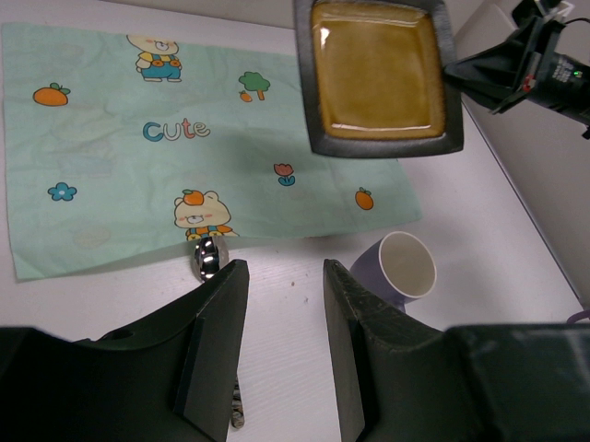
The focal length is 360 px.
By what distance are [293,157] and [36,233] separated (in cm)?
34.0

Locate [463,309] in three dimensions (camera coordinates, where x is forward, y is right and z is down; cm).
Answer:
(55.7, 25.8, 13.0)

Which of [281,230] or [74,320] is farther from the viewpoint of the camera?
[281,230]

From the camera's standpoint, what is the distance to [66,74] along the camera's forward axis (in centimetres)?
46.3

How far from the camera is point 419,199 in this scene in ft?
2.063

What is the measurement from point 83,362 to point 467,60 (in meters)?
0.486

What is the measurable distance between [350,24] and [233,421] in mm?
440

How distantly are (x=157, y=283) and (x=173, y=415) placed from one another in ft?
1.167

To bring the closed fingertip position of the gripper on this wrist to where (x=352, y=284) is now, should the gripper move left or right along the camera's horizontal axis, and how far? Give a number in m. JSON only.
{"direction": "right", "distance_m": 0.023}

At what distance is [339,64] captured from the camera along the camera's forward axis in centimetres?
38.9

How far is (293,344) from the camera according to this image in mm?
428

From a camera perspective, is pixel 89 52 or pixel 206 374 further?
pixel 89 52

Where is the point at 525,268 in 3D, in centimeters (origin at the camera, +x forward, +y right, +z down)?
(66.2, 42.1, 7.8)

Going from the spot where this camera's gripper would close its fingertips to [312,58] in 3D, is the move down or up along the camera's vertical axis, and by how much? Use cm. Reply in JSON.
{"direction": "up", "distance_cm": 19.2}

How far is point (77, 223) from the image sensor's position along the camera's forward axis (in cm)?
39.0

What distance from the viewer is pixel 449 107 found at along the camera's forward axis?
41.6cm

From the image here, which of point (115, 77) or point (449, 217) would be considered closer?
point (115, 77)

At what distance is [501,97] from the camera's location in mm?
418

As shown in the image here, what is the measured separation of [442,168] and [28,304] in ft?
2.195

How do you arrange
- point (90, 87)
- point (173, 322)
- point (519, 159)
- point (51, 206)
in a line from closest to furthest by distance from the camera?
point (173, 322) → point (51, 206) → point (90, 87) → point (519, 159)

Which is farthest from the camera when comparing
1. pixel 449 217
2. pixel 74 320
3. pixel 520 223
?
pixel 520 223

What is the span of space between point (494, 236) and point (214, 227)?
0.520 m

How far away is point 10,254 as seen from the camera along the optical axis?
35.4 centimetres

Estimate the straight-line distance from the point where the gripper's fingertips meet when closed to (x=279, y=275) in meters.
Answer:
0.314

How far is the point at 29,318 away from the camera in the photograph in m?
0.338

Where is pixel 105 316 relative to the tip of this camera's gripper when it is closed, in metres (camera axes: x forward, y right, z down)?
(0.214, -0.189, 0.075)

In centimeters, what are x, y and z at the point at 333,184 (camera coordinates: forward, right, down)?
(56.0, 5.5, -6.5)
